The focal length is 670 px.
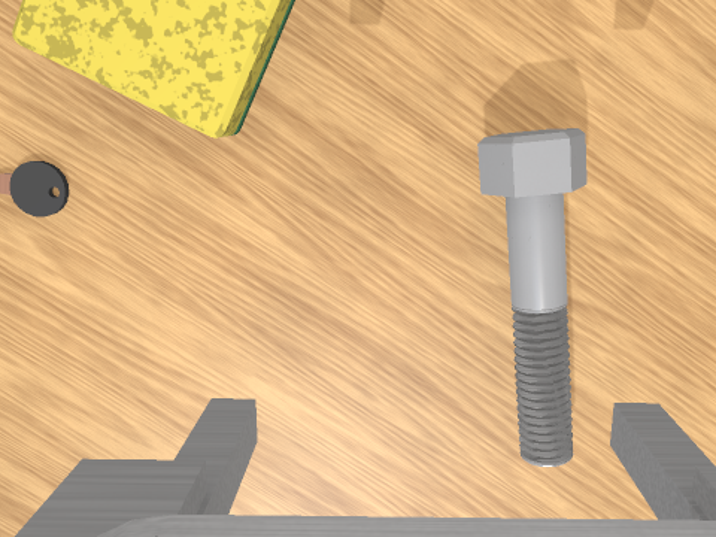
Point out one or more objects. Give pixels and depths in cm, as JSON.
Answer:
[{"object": "key", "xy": [18, 184], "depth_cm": 25.0}, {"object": "bolt", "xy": [537, 276], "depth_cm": 22.4}]

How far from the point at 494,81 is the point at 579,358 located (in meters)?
0.109

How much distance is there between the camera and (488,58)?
233 millimetres

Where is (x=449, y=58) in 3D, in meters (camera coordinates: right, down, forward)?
(0.032, -0.073, 0.234)

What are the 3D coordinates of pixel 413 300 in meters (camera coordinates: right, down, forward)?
(0.021, 0.012, 0.255)

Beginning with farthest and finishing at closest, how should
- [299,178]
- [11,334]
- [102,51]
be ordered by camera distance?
[11,334]
[299,178]
[102,51]

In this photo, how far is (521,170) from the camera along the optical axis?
211 millimetres

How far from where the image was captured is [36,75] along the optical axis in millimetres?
244

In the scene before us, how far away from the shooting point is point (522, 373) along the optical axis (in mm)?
238

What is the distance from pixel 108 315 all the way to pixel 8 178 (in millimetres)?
61

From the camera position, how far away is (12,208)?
0.256m

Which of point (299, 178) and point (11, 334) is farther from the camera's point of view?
point (11, 334)

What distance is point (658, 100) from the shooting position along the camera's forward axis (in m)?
0.233

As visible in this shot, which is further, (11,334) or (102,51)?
(11,334)

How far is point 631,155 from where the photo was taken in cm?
23.8

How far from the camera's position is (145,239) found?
256mm

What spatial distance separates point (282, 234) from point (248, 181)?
2.3cm

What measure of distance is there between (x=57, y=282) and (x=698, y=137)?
242mm
